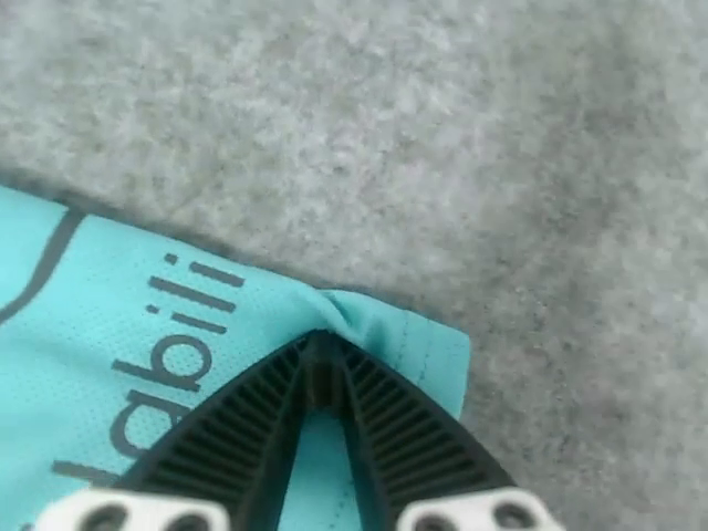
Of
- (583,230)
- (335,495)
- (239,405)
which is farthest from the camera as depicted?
(583,230)

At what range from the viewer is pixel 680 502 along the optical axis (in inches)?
5.62

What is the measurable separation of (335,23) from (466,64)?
0.117 ft

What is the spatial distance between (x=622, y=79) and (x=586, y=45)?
1.4 centimetres

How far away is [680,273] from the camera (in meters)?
0.145

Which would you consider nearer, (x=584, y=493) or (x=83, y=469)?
(x=83, y=469)

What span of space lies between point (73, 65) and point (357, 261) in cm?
8.1

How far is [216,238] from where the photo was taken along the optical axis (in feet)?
0.401

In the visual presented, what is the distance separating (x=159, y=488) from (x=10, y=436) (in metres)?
0.050

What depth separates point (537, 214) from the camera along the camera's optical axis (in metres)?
0.137

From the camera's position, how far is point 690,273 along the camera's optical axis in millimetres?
145

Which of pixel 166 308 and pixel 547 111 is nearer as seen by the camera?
pixel 166 308

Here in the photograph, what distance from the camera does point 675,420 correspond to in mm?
143

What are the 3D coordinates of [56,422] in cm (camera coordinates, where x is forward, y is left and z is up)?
(10.6, 6.5, -3.3)

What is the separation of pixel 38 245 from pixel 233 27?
0.222ft

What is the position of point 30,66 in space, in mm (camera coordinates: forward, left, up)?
(114, 77, 46)

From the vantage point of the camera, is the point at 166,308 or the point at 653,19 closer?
the point at 166,308

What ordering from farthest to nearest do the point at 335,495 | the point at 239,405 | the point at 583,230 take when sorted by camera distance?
the point at 583,230 → the point at 335,495 → the point at 239,405

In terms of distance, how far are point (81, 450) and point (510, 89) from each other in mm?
135

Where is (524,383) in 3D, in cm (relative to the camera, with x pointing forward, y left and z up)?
(13.4, -4.3, -3.1)

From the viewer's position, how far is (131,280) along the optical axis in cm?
11.2

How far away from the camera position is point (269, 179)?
124mm

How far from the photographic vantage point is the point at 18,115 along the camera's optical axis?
11.1 centimetres
